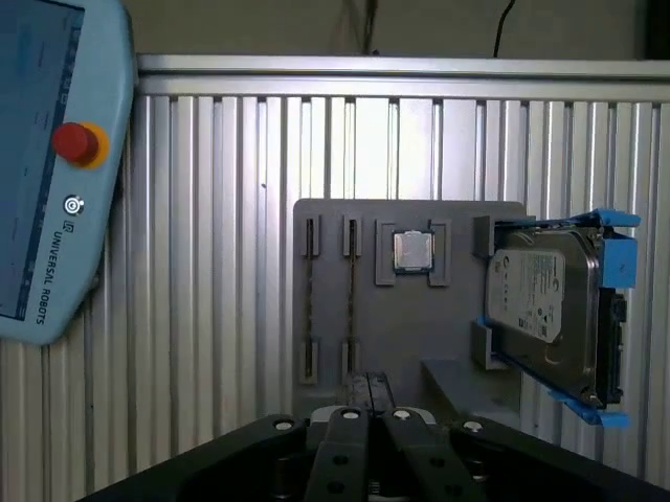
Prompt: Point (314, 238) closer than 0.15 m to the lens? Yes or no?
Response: no

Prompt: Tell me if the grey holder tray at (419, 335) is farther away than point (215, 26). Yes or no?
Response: no

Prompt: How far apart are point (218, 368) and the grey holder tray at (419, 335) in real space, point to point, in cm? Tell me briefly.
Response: As the crow flies, point (218, 368) to the grey holder tray at (419, 335) is 18.4 cm.

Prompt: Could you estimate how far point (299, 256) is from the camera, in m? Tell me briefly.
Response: Point (299, 256) appears at a camera distance of 0.363 m.

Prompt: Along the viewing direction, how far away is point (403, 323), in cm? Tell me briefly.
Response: The camera sees point (403, 323) at a depth of 36.8 cm.

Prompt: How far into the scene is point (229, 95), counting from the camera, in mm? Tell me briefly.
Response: Measured from the camera, point (229, 95) is 367 mm away.

